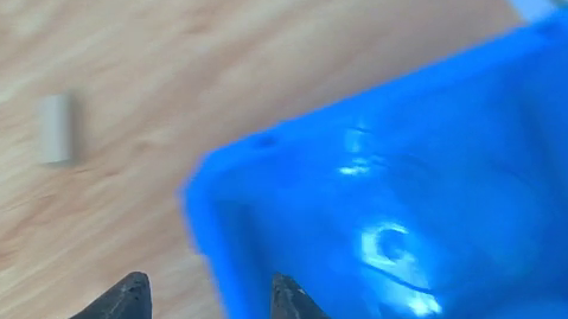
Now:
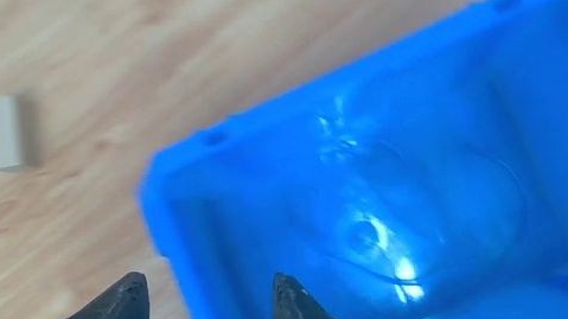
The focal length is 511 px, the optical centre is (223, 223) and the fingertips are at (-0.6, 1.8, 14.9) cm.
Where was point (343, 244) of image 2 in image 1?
[370, 250]
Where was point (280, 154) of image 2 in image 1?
[316, 163]
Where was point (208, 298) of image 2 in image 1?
[245, 295]
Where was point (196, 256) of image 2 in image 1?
[232, 255]
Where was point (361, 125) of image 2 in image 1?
[393, 139]
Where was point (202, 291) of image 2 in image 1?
[240, 287]
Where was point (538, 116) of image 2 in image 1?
[566, 139]
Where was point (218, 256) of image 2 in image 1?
[250, 258]
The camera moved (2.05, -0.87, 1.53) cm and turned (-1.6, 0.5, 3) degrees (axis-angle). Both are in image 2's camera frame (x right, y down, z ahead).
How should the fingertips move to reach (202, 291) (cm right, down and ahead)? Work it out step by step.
Match in image 1: (240, 287)
Lens distortion: small
Corrected for the turn = (240, 287) rotated by (1.6, -0.5, -3) degrees = (238, 272)
Parallax in x = 238 - 202 = 36 px
Pixels from centre = 238 - 223 = 15 px
Depth = (focal length * move right - pixels from centre * move ahead) / parallax = (511 * 2.05 - 15 * 1.53) / 36 = (1047.55 - 22.95) / 36 = 1024.6 / 36 = 28.5 cm
Right of the camera = (x - centre x) * depth / focal length = (202 - 223) * 28.5 / 511 = -1.2 cm
Down from the camera = (y - centre y) * depth / focal length = (291 - 223) * 28.5 / 511 = 3.8 cm
Offset = (right, down, depth) - fingertips = (-1.2, 3.8, 28.5) - (-0.6, 1.8, 14.9) = (-0.6, 2.0, 13.6) cm
Between the fingers? no
